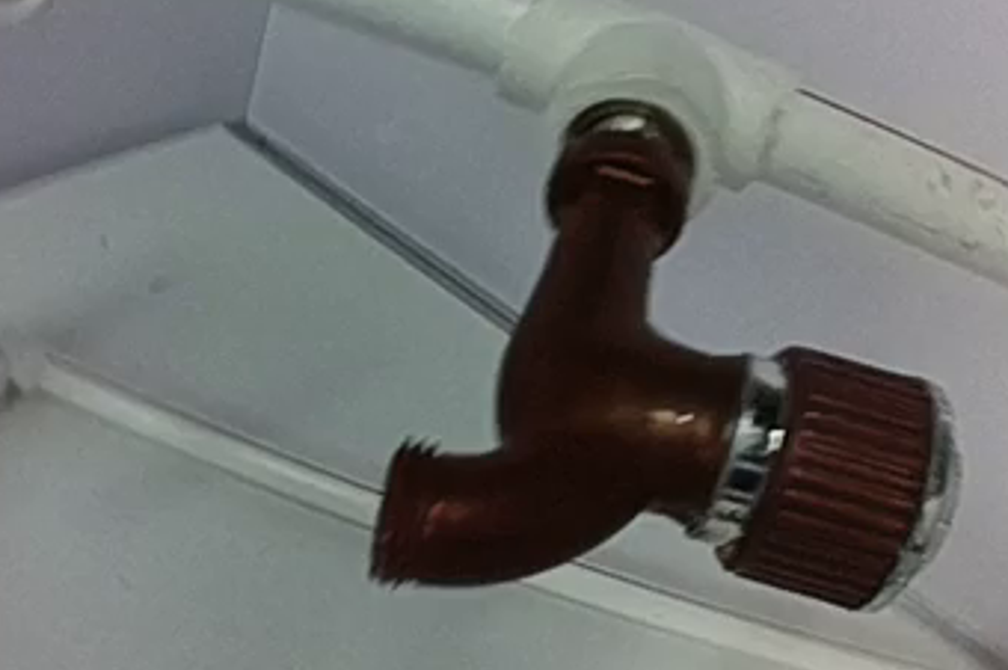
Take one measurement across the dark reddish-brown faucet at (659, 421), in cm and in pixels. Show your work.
Actual size ≈ 6.7 cm
Edges: (511, 341), (920, 562)
Apparent size = sqrt((920 - 511)^2 + (562 - 341)^2) = 465 px
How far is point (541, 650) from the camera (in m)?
0.572
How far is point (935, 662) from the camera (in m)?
0.662
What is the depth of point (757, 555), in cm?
13.7
